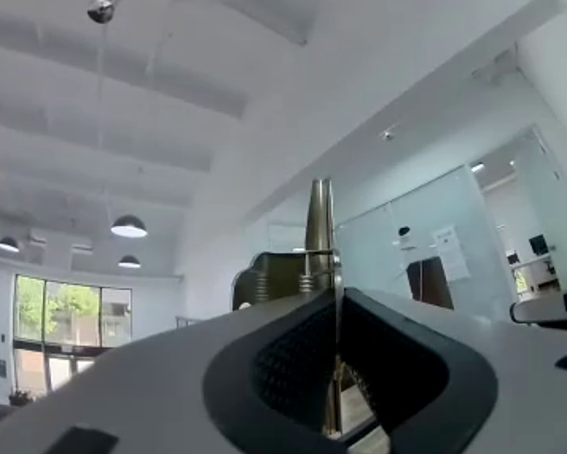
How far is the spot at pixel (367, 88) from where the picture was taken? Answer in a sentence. That's 1.29 meters.
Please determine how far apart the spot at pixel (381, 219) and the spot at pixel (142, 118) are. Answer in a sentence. My estimate is 3.71 meters.
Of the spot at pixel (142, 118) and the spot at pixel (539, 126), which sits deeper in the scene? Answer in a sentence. The spot at pixel (142, 118) lies farther out.
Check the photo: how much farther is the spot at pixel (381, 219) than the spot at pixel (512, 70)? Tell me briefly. Around 1.76 meters deeper.
